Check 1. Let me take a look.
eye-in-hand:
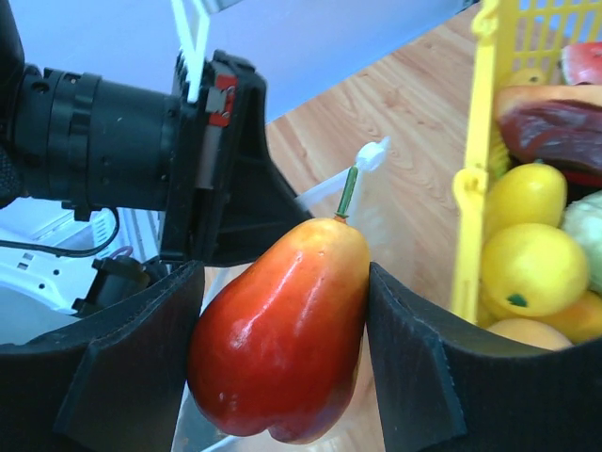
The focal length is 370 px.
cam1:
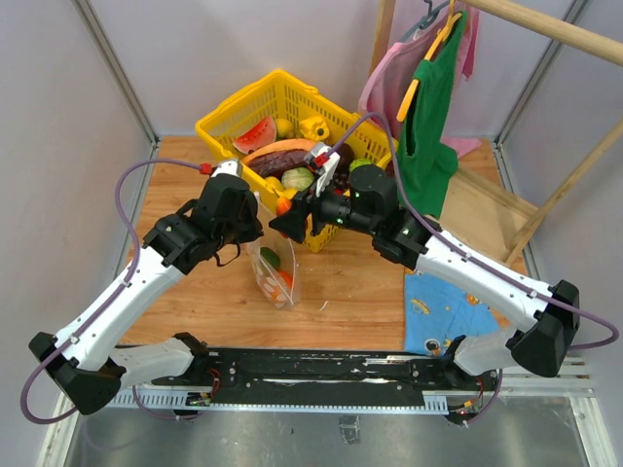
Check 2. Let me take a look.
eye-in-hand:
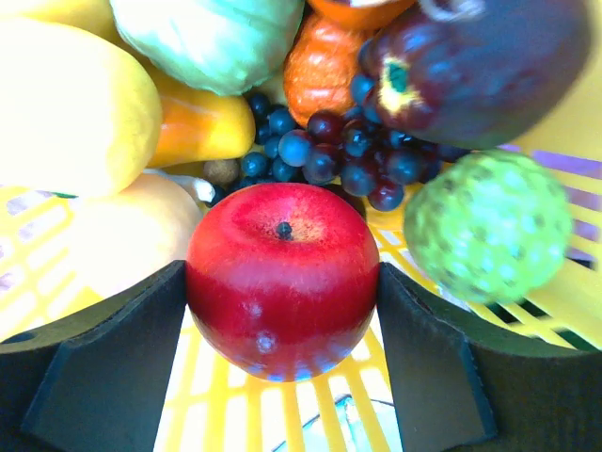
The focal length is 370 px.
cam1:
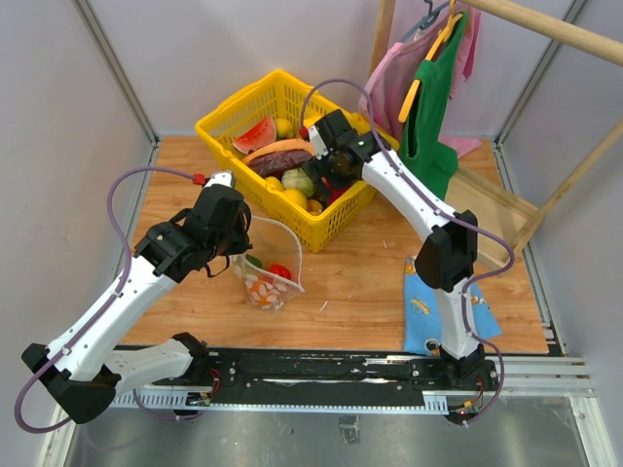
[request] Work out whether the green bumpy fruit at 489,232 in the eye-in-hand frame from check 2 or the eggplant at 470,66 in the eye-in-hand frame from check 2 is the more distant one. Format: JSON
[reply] {"answer": "green bumpy fruit"}
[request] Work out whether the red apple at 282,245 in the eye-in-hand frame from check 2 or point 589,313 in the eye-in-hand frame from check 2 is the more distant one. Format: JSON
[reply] {"answer": "point 589,313 in the eye-in-hand frame from check 2"}
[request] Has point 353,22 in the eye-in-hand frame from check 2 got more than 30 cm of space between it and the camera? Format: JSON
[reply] {"answer": false}
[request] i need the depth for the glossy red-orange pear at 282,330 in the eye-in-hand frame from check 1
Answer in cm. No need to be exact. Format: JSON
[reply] {"answer_cm": 11}
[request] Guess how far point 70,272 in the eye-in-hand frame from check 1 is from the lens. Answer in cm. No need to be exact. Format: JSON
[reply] {"answer_cm": 40}
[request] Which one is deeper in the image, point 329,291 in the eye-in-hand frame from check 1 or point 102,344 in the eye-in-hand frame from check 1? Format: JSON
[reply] {"answer": "point 329,291 in the eye-in-hand frame from check 1"}
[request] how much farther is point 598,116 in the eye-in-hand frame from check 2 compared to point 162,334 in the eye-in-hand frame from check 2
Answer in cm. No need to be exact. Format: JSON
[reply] {"answer_cm": 4}
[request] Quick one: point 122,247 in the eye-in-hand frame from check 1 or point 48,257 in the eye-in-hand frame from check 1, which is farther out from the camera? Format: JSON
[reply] {"answer": "point 122,247 in the eye-in-hand frame from check 1"}
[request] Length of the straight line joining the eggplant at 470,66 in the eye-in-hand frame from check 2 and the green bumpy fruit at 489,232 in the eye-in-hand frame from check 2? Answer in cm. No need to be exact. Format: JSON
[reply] {"answer_cm": 7}
